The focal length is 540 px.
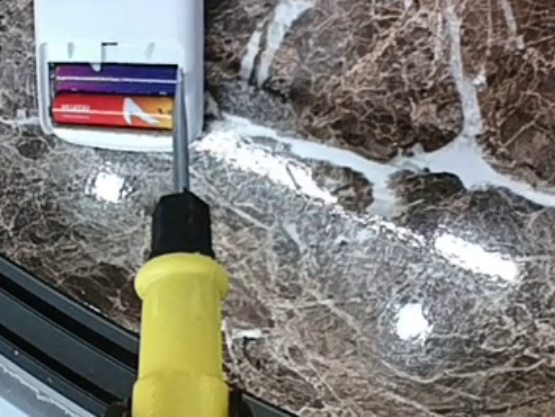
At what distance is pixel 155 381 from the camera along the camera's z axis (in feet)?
0.28

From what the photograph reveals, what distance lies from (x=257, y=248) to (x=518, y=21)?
10.7cm

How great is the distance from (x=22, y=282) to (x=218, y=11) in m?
0.14

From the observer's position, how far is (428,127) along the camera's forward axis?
15.0 cm

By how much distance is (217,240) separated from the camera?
180mm

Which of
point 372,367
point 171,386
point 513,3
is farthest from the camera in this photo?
point 372,367

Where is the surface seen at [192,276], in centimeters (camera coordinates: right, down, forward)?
(-1.6, 1.3, 10.1)

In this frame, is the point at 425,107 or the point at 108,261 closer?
the point at 425,107

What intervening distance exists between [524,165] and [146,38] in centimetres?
11.6

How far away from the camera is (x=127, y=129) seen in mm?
160

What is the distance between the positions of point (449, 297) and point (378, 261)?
26 millimetres

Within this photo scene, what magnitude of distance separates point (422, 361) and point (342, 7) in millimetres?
117

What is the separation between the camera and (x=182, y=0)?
0.14 metres

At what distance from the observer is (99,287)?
20.2cm

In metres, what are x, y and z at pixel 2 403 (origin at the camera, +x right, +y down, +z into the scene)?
(-0.140, 0.108, 0.246)

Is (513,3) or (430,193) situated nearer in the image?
(513,3)

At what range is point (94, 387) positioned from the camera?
22.4cm

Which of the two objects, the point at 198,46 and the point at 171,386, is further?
the point at 198,46

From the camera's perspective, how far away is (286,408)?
19.7 centimetres

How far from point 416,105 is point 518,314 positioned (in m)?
0.07

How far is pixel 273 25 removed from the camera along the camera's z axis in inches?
5.95

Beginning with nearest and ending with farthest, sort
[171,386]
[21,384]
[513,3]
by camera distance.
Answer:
[171,386], [513,3], [21,384]

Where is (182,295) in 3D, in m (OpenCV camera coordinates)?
(-0.017, 0.016, 0.099)
